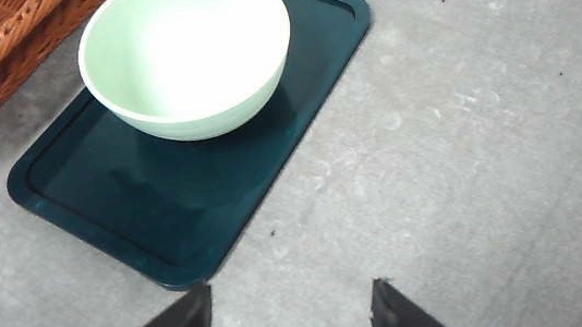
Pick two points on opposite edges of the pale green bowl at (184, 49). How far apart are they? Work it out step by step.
Real size ≈ 13.1 cm
Edge pixels: (85, 30), (282, 69)
Size in the image = √((282 − 85)² + (69 − 30)²) = 201 px
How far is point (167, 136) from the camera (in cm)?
30.6
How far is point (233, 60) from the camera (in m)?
0.360
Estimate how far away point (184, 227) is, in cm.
31.2
